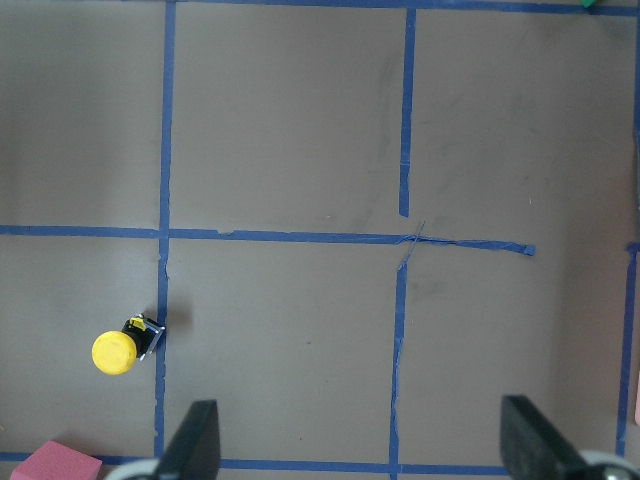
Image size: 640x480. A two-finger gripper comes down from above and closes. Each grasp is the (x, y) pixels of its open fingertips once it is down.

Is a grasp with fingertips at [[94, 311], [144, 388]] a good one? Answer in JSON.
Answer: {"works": true}

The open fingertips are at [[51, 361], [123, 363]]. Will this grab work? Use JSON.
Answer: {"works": false, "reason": "finger_hits_object"}

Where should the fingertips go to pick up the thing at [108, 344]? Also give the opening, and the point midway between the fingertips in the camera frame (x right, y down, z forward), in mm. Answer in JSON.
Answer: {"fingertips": [[108, 318], [144, 372]], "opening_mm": 60, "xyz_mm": [-180, 96, 429]}

